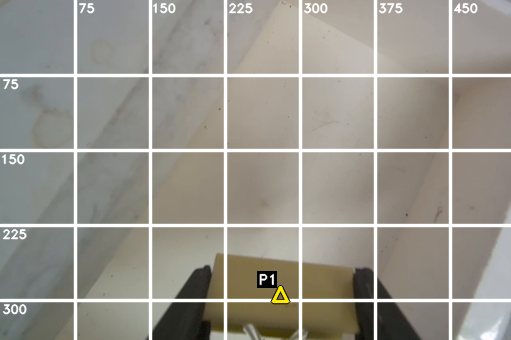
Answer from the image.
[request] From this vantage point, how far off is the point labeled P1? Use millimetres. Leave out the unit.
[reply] 83
